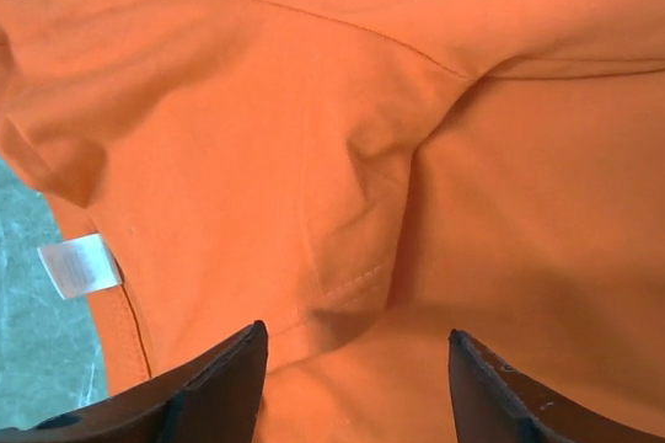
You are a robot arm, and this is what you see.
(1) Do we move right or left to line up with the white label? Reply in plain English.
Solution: Easy: left.
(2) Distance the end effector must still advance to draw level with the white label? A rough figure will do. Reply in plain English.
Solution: 0.06 m or so.
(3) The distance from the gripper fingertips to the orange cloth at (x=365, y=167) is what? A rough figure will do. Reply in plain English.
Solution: 0.05 m.
